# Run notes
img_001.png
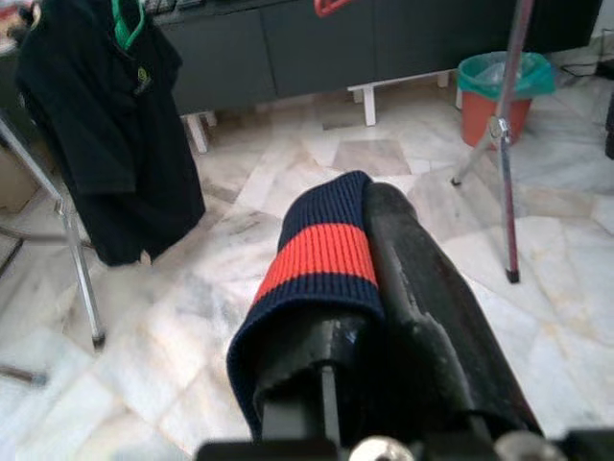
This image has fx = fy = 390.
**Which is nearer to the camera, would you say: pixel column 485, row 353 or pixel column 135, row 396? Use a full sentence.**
Looking at pixel column 485, row 353 and pixel column 135, row 396, what sits nearer the lens is pixel column 485, row 353.

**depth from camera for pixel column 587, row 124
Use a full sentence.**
From where the picture was taken, pixel column 587, row 124 is about 54.8 inches away.

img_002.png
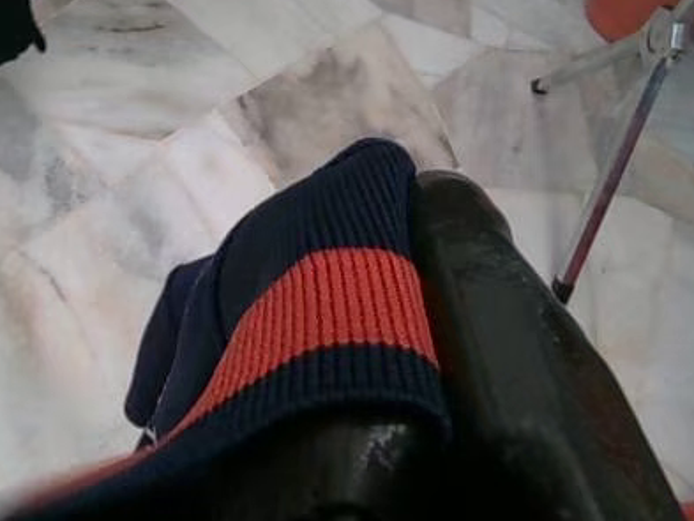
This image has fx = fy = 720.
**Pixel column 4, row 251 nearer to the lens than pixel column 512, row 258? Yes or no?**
no

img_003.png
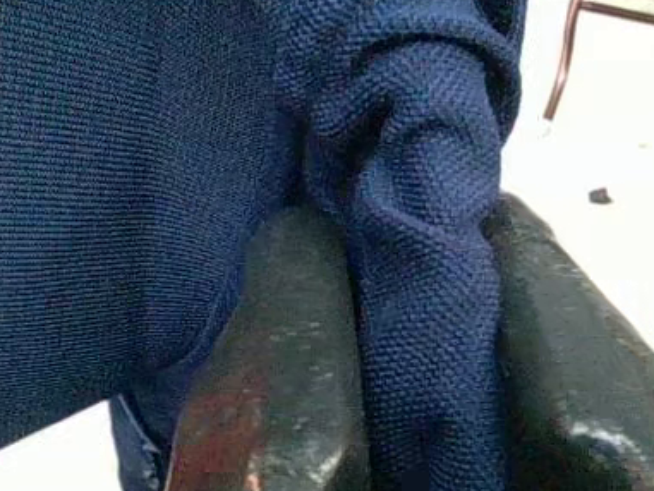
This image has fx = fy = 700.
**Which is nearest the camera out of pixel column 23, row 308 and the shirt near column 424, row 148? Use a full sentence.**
Of pixel column 23, row 308 and the shirt near column 424, row 148, the shallower in depth is the shirt near column 424, row 148.

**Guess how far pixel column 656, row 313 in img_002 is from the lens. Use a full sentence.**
Pixel column 656, row 313 in img_002 sits 42.4 inches from the camera.

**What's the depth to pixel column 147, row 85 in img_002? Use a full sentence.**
In camera coordinates, pixel column 147, row 85 in img_002 has a depth of 41.8 inches.

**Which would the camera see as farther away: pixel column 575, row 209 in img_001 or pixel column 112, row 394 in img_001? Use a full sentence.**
Of pixel column 575, row 209 in img_001 and pixel column 112, row 394 in img_001, the one sitting further away is pixel column 575, row 209 in img_001.

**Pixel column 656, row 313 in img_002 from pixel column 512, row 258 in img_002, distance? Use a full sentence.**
Measured in 3D, the distance from pixel column 656, row 313 in img_002 to pixel column 512, row 258 in img_002 is 43.0 inches.

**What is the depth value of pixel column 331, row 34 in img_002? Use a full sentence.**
The camera is separated from pixel column 331, row 34 in img_002 by 47.7 inches.

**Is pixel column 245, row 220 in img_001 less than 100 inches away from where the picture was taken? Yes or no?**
yes

